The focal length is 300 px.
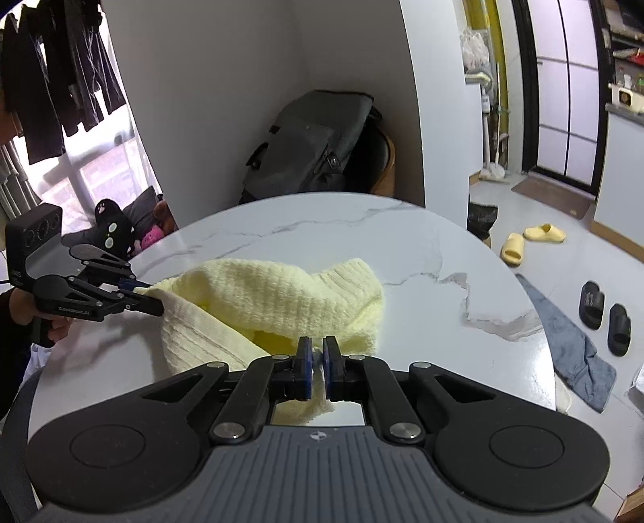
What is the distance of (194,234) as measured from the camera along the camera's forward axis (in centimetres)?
44.6

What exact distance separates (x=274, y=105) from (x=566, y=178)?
2.133m

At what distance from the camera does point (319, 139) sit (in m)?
0.704

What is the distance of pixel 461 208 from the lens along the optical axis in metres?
0.936

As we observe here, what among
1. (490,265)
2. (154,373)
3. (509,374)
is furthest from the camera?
(490,265)

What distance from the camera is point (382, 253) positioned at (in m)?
0.310

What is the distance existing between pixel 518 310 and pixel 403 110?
0.649 metres

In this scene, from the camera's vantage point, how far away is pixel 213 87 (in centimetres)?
76.3

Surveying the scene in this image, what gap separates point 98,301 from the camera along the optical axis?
22.7 cm

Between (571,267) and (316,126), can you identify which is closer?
(316,126)

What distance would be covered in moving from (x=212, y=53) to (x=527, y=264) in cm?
155.8

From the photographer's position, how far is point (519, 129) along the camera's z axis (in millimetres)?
1696

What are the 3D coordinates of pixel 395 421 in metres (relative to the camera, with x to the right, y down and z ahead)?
(0.017, 0.033, 0.059)

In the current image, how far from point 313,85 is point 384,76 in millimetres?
340

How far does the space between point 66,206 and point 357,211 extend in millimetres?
2310

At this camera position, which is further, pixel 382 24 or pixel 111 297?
pixel 382 24

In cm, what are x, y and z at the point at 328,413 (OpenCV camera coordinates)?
(0.5, 8.6, 16.8)

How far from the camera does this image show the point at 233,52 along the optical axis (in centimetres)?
73.0

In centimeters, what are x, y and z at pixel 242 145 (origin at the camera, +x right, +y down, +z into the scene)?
(-25.7, -42.2, 90.5)

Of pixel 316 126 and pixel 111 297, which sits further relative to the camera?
pixel 316 126

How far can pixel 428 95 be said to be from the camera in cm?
63.3

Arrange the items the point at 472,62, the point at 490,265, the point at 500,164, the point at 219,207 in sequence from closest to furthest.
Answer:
the point at 490,265 → the point at 219,207 → the point at 472,62 → the point at 500,164

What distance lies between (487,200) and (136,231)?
92.81 inches
